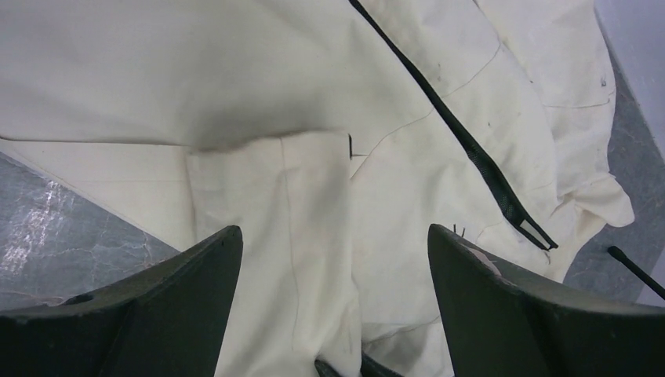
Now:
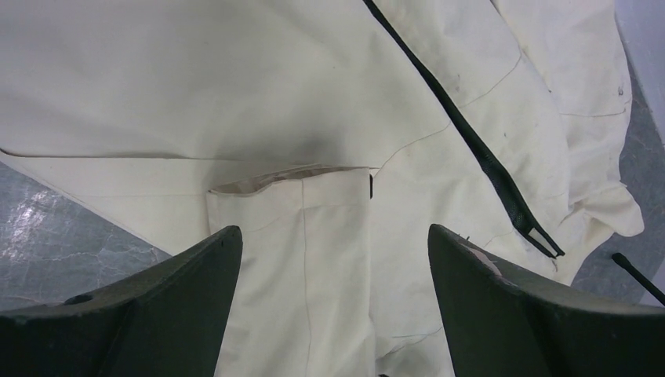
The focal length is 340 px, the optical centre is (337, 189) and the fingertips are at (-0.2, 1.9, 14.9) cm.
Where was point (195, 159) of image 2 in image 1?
[181, 146]
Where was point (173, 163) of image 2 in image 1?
[161, 149]
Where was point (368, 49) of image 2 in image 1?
[349, 38]
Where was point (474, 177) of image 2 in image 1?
[460, 163]
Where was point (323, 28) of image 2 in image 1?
[305, 18]
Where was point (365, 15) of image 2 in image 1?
[346, 7]
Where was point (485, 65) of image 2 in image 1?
[465, 55]
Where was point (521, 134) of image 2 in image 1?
[504, 124]
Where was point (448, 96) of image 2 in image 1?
[430, 85]
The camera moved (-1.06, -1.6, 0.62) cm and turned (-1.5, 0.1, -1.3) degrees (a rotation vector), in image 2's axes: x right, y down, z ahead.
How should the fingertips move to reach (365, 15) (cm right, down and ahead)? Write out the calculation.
Match in image 1: (346, 7)
Lens distortion: small
With the camera's turn undone = (346, 7) rotated by (1.5, -0.1, 1.3) degrees = (350, -4)
Disparity in y = -4 - 15 = -19 px
Pixels from centre = -4 - 189 = -193 px
Depth = (focal length * move down - pixels from centre * move ahead) / disparity = (340 * (-1.6) - (-193) * 0.62) / (-19) = (-544 - (-119.66)) / (-19) = -424.34 / (-19) = 22.3 cm
Right of the camera = (x - centre x) * depth / focal length = (365 - 337) * 22.3 / 340 = 1.8 cm
Down from the camera = (y - centre y) * depth / focal length = (15 - 189) * 22.3 / 340 = -11.4 cm
From the fingertips = (right, down, depth) - fingertips = (1.8, -11.4, 22.3) - (-0.2, 1.9, 14.9) = (2.0, -13.3, 7.4) cm
Would the fingertips close on that exact spot? no
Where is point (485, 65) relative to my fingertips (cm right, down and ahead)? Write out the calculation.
Match in image 1: (465, 55)
Lens distortion: small
With the camera's turn undone = (465, 55) rotated by (1.5, -0.1, 1.3) degrees = (469, 48)
Disparity in y = 48 - 65 = -17 px
Pixels from centre = 48 - 189 = -141 px
Depth = (focal length * move down - pixels from centre * move ahead) / disparity = (340 * (-1.6) - (-141) * 0.62) / (-17) = (-544 - (-87.42)) / (-17) = -456.58 / (-17) = 26.9 cm
Right of the camera = (x - centre x) * depth / focal length = (485 - 337) * 26.9 / 340 = 11.7 cm
Down from the camera = (y - centre y) * depth / focal length = (65 - 189) * 26.9 / 340 = -9.8 cm
From the fingertips = (right, down, depth) - fingertips = (11.7, -9.8, 26.9) - (-0.2, 1.9, 14.9) = (11.9, -11.7, 12.0) cm
Would the fingertips close on that exact spot? no
